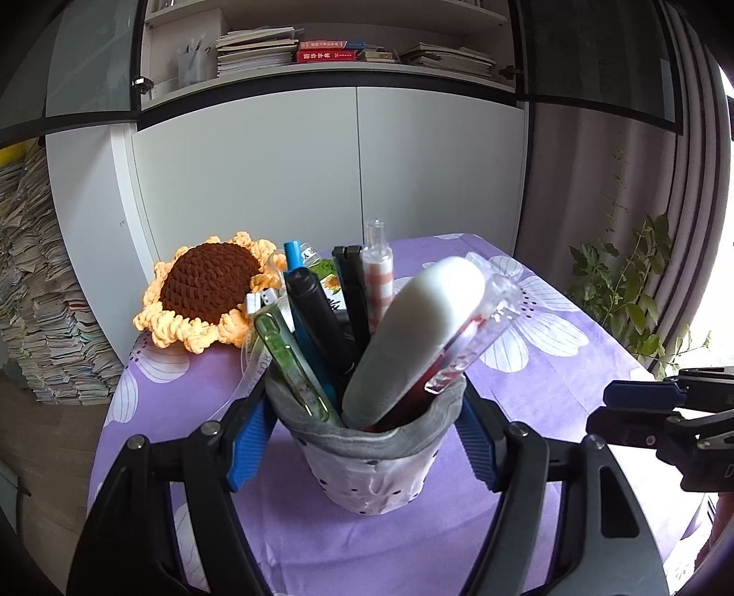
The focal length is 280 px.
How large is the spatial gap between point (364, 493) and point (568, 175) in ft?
2.92

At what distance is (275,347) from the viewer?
0.295ft

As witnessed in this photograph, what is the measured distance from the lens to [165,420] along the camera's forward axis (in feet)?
0.62

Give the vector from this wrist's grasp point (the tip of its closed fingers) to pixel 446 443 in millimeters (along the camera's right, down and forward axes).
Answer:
(58, 71, 52)

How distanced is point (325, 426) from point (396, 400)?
0.02 m

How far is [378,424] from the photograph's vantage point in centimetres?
9.3

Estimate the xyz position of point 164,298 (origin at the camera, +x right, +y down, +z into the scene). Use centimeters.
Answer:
(-23.2, -0.2, 25.9)

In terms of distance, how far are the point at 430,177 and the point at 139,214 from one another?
0.71 metres

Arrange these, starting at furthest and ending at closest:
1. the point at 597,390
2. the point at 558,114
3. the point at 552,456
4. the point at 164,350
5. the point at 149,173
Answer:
the point at 558,114
the point at 149,173
the point at 164,350
the point at 597,390
the point at 552,456

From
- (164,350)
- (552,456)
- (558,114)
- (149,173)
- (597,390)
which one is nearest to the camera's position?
(552,456)

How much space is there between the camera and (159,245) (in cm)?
52.5

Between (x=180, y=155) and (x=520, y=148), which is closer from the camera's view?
(x=180, y=155)

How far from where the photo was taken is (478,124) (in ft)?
1.98

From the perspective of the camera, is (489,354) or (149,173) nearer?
(489,354)

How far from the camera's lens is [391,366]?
7.0 centimetres

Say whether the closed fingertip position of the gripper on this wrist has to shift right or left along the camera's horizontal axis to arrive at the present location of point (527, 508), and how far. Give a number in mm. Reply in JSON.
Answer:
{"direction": "right", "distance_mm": 36}

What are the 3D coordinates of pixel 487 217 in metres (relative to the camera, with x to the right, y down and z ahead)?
(0.360, -0.250, 0.775)

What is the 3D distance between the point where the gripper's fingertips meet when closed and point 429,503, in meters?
0.10

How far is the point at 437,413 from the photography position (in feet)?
0.27

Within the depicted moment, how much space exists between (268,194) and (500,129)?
64.4 centimetres

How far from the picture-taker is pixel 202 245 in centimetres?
28.9

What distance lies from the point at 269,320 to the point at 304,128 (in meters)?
0.56

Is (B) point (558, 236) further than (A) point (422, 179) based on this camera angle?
Yes

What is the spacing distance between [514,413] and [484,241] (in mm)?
367

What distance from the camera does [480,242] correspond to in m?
0.48

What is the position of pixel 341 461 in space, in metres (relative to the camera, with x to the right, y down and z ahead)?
(-0.009, 0.052, 0.080)

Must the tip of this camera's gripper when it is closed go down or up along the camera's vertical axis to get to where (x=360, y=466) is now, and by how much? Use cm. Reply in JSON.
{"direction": "down", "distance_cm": 2.0}
